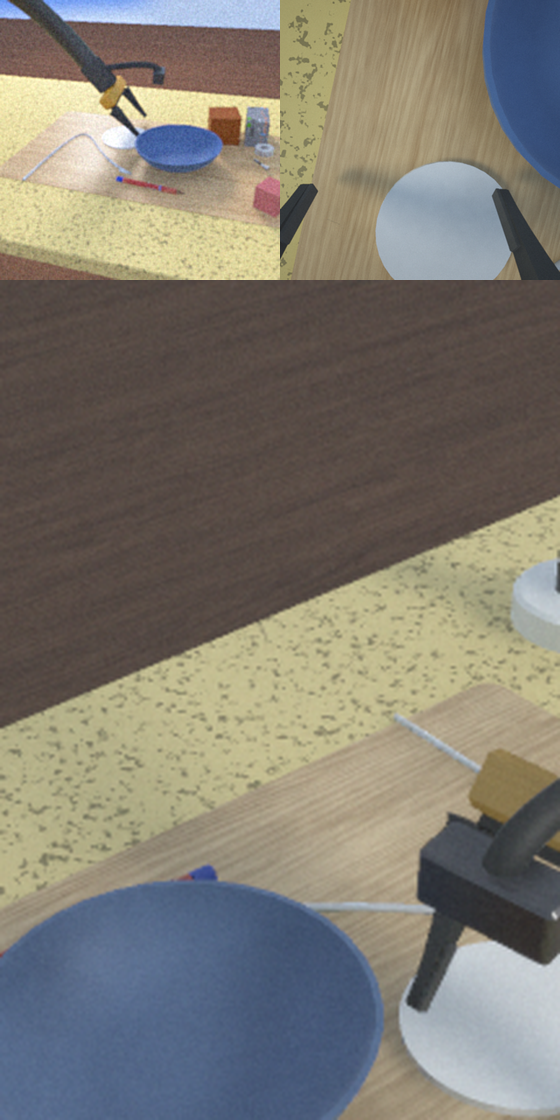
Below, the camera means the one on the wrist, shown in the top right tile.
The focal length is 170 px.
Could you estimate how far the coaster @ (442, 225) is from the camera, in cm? around 11 cm
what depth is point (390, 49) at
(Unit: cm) around 11 cm
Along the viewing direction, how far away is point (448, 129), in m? around 0.11 m
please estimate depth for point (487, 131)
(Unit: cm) around 12 cm
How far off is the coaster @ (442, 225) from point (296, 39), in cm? around 16 cm
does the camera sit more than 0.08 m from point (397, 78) yes
